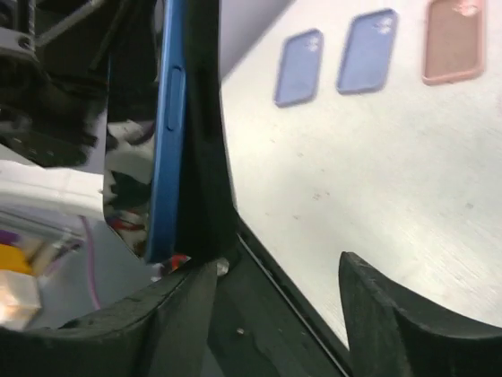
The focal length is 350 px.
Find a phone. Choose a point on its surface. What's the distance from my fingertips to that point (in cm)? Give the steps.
Where the fingertips would meet: pixel (278, 258), depth ≈ 14.9 cm
Phone: pixel (454, 31), depth ≈ 49.2 cm
Ahead = object depth - fingertip depth = 49.2 - 14.9 = 34.3 cm
Right of the fingertips ≈ 24.2 cm
Down from the fingertips ≈ -27.5 cm
Total distance = √(ahead² + right² + down²) = √(34.3² + 24.2² + (-27.5)²) = 50.2 cm
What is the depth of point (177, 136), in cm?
10.1
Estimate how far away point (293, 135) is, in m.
0.576
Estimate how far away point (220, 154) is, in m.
0.112
